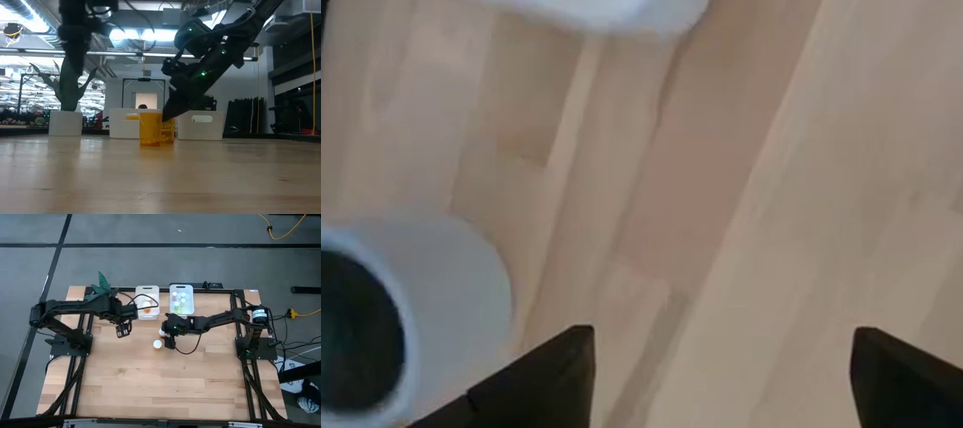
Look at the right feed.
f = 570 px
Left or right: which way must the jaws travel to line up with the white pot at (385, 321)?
left
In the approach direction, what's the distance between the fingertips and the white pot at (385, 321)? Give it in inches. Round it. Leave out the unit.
5
